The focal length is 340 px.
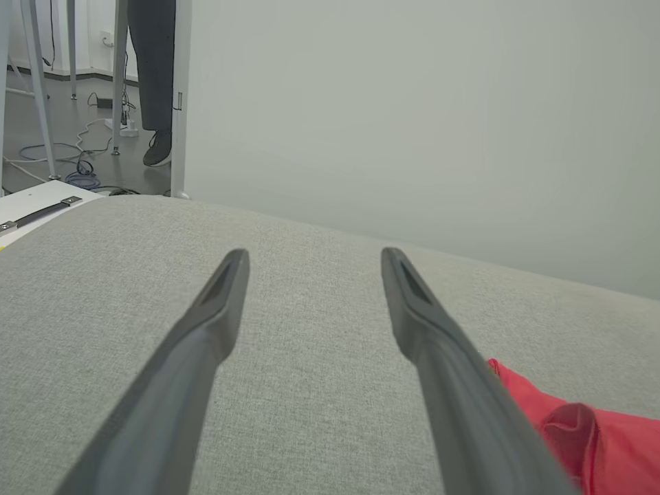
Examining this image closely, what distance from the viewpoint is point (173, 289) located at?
0.982 feet

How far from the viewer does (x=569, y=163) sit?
2.151ft

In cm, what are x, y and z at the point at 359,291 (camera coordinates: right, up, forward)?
(3.1, -4.6, 36.0)

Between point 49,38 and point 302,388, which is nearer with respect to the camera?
point 302,388

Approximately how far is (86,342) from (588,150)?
2.669 feet

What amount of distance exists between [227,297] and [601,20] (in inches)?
29.49

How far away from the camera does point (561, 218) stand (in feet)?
2.339

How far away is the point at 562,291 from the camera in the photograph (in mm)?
497

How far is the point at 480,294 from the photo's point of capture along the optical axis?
415 mm

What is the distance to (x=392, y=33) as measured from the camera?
0.556 metres

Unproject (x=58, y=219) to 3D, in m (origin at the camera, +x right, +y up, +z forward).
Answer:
(-0.336, 0.034, 0.382)

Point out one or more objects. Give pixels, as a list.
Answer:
- garment [612, 439]

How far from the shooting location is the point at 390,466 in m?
0.220

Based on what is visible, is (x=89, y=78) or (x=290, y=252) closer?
(x=290, y=252)

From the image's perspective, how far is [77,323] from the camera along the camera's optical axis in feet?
0.809

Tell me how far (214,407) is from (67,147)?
5.640 feet

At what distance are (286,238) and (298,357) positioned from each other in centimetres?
18.9

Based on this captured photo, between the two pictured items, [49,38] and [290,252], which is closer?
[290,252]
